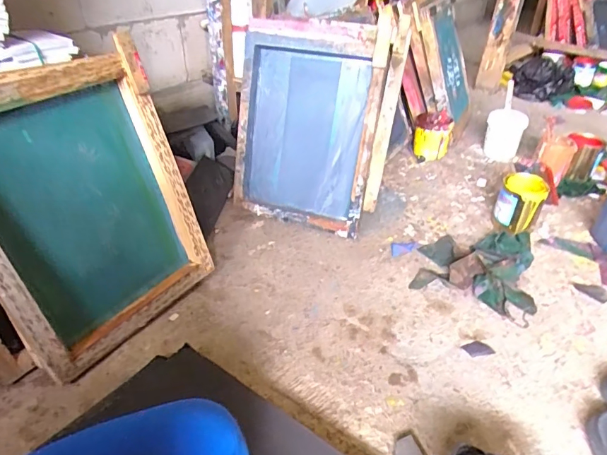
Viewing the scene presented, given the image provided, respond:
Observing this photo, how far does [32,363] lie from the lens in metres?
0.750

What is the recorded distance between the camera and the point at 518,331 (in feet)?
2.816

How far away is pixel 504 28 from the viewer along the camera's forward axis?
1.694 metres

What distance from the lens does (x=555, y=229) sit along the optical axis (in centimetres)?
111.9

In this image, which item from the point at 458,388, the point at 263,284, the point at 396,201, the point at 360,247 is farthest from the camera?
the point at 396,201

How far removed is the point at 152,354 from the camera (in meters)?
0.812

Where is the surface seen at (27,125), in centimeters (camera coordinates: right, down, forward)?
(-43.1, -16.0, 68.2)

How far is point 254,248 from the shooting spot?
107.2 centimetres

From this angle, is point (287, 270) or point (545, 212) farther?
point (545, 212)

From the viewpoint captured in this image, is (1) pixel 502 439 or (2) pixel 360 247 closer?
(1) pixel 502 439

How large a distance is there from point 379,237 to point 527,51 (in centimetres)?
145.5

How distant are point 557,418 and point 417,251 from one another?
1.475 feet

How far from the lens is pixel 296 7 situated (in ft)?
4.471

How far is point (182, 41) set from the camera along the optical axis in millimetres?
1307

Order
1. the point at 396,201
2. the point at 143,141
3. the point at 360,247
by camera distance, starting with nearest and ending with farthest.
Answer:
the point at 143,141 < the point at 360,247 < the point at 396,201

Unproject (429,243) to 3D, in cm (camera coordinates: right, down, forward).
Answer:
(31.4, 4.0, 108.7)

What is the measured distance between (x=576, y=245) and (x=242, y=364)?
2.785ft

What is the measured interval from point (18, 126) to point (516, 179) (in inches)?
40.94

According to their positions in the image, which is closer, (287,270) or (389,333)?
(389,333)

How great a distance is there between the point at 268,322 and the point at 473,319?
1.360ft

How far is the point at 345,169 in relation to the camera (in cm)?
109.2

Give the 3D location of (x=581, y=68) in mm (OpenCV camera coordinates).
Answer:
(1200, -688, 1881)

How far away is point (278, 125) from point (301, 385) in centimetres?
65.0
